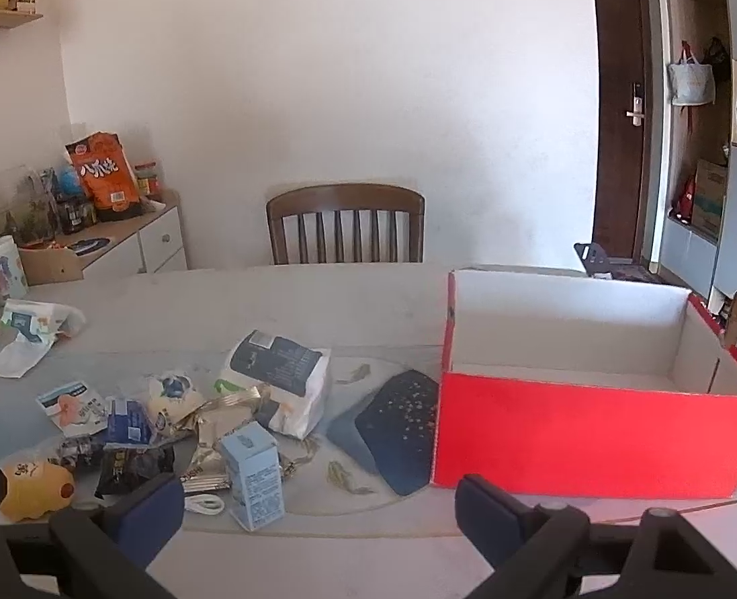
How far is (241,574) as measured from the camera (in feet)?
0.979

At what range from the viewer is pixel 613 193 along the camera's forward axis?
118.92 inches

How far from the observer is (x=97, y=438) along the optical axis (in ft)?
1.348

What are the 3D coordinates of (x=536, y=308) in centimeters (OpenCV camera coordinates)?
(18.1, 0.6, 51.8)

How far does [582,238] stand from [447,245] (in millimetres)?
447

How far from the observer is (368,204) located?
1.427 m

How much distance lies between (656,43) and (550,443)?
3.267 m

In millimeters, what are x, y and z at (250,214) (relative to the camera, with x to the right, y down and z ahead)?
(-358, -267, 1502)

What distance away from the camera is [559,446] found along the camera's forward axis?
33.9cm

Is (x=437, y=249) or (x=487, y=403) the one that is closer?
(x=487, y=403)

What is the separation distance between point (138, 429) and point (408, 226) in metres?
1.108

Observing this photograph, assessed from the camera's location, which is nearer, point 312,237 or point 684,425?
point 684,425

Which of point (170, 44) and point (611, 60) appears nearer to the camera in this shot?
point (170, 44)

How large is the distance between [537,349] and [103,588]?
0.531 metres

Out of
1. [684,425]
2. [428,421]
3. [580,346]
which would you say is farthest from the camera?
[580,346]

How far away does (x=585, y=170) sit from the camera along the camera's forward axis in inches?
55.99

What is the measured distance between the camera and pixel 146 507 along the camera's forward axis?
3.71 inches

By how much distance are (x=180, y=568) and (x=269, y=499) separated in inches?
3.33

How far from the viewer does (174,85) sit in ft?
4.376

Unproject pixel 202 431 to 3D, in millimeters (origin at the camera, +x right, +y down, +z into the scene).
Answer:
(-137, 108, 387)

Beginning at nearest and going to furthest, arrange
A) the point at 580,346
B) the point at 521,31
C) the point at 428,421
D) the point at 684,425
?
the point at 684,425 → the point at 428,421 → the point at 580,346 → the point at 521,31

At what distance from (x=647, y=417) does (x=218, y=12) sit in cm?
146.3

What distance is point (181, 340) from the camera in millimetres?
635
